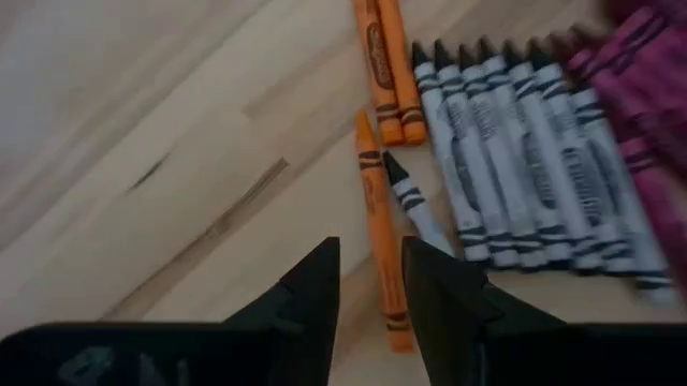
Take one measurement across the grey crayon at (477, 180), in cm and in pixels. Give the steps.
Actual span ~ 9.2 cm
Opposite edges: (435, 43), (505, 268)
Apparent span = sqrt((505 - 435)**2 + (268 - 43)**2) = 236 px
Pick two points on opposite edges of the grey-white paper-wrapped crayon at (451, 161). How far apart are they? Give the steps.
Actual span ~ 8.9 cm
Opposite edges: (417, 44), (480, 262)
Apparent span = sqrt((480 - 417)**2 + (262 - 44)**2) = 227 px
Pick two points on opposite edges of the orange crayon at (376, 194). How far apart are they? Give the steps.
Actual span ~ 9.5 cm
Opposite edges: (362, 110), (402, 351)
Apparent span = sqrt((402 - 362)**2 + (351 - 110)**2) = 244 px
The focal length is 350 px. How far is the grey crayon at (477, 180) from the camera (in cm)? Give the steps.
Depth = focal length * actual span / apparent span = 350 * 9.2 / 236 = 13.6 cm
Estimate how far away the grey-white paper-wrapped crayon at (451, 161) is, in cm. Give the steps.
Depth = focal length * actual span / apparent span = 350 * 8.9 / 227 = 13.7 cm
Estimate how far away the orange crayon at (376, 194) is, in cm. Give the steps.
Depth = focal length * actual span / apparent span = 350 * 9.5 / 244 = 13.6 cm
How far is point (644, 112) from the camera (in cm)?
12.4
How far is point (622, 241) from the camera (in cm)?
12.1
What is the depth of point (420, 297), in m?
0.089
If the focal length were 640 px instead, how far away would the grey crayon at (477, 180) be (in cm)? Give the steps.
Depth = focal length * actual span / apparent span = 640 * 9.2 / 236 = 24.9 cm
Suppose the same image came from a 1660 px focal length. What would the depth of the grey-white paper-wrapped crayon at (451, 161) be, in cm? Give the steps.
Depth = focal length * actual span / apparent span = 1660 * 8.9 / 227 = 65.1 cm
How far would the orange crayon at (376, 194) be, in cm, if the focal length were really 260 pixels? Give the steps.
Depth = focal length * actual span / apparent span = 260 * 9.5 / 244 = 10.1 cm
